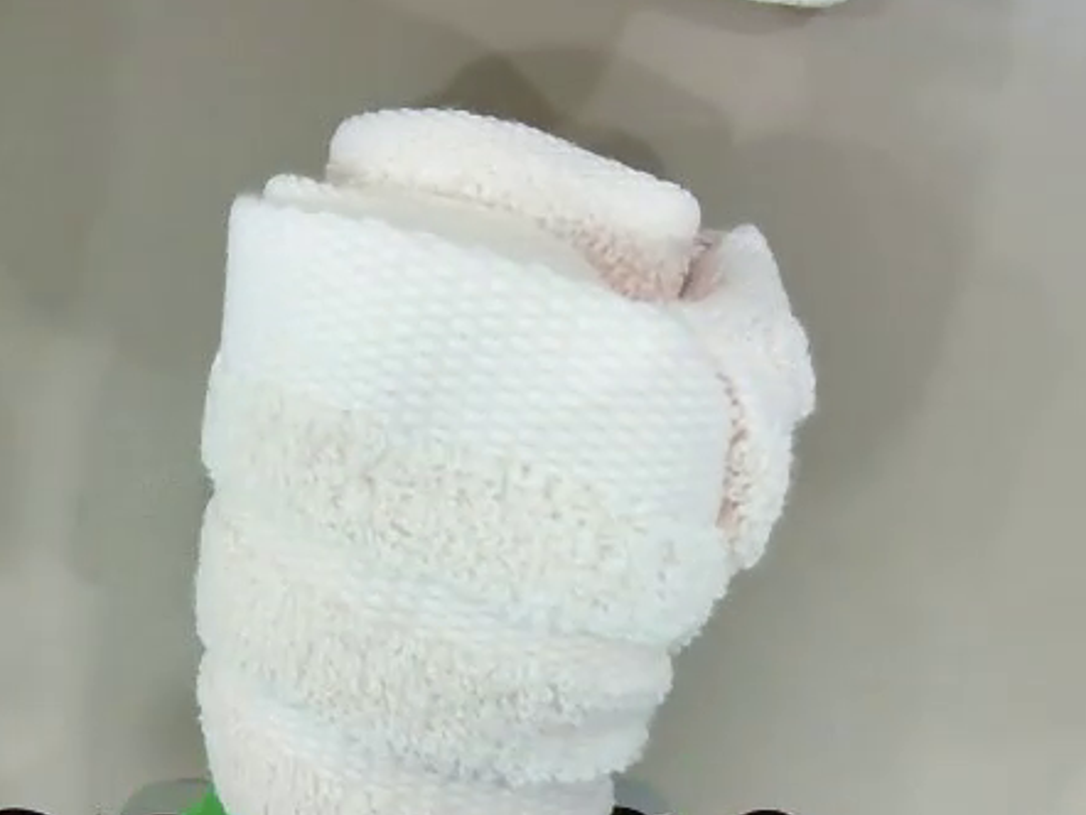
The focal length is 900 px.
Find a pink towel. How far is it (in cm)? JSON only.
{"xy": [468, 590], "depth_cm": 8.1}
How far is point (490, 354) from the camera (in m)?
0.08
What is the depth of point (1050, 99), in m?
0.12
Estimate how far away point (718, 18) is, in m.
0.13
